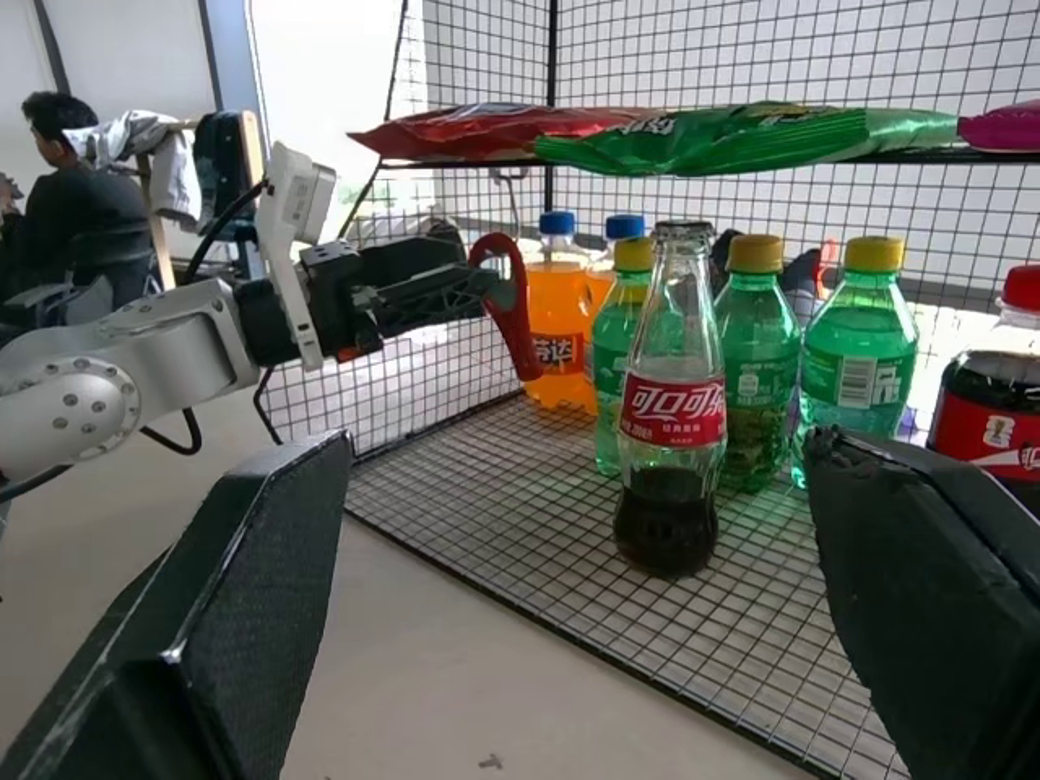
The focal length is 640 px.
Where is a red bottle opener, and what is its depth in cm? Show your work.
Location: (507, 296)
Edges: (486, 236), (537, 377)
Span in the image = √((537 − 486)² + (377 − 236)²) = 150 px
Actual span ≈ 9.1 cm
Depth = focal length × actual span ÷ span in the image = 640 × 9.1 ÷ 150 = 38.8 cm
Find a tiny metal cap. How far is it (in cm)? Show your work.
Location: (753, 252)
Edges: (728, 254), (782, 254)
Span in the image = 782 − 728 = 54 px
Actual span ≈ 2.9 cm
Depth = focal length × actual span ÷ span in the image = 640 × 2.9 ÷ 54 = 34.4 cm
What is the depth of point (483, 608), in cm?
31.8
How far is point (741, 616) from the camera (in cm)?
30.6
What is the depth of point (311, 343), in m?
0.332
